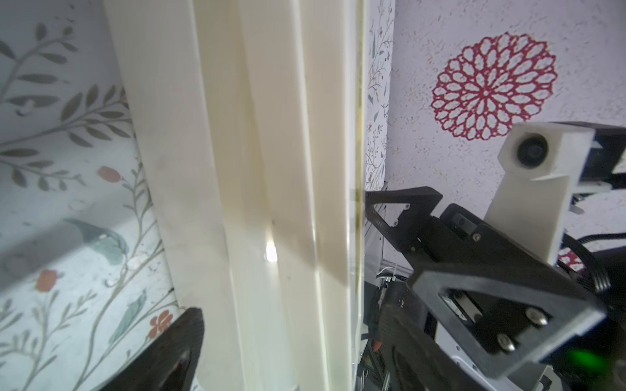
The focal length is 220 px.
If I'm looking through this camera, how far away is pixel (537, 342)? That's 4.4 in.
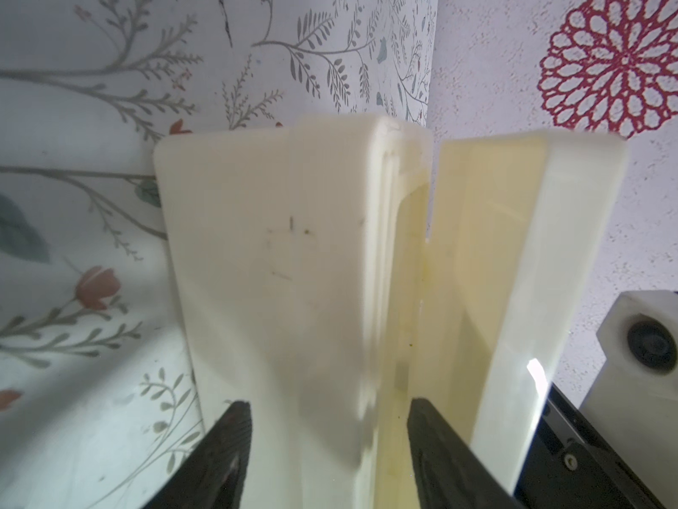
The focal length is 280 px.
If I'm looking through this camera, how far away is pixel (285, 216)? That's 3.2 in.
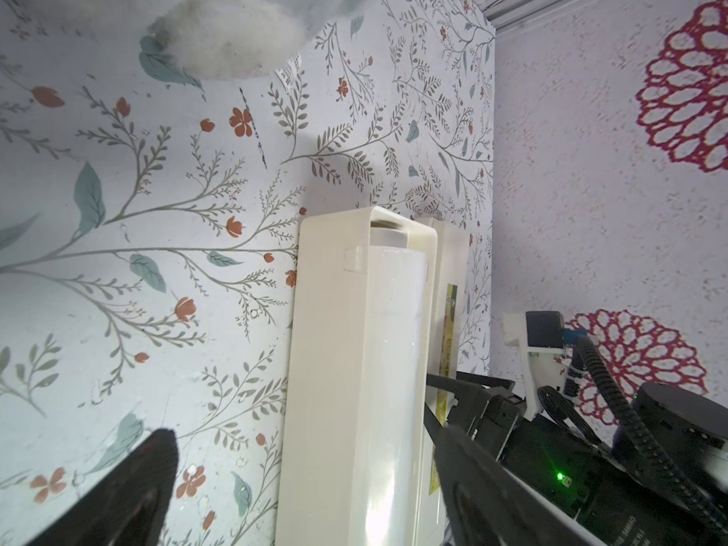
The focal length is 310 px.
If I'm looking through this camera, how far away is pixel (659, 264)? That's 19.8 in.
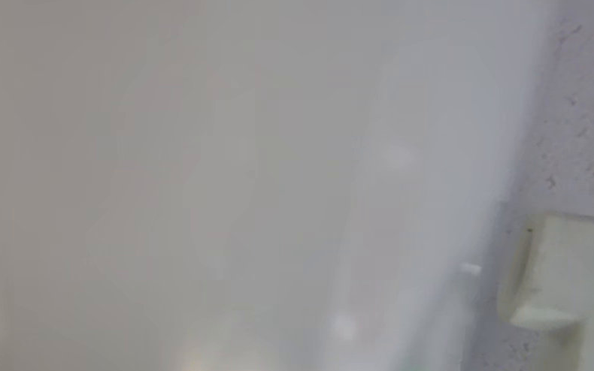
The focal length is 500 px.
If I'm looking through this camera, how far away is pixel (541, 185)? That's 22.7 in.
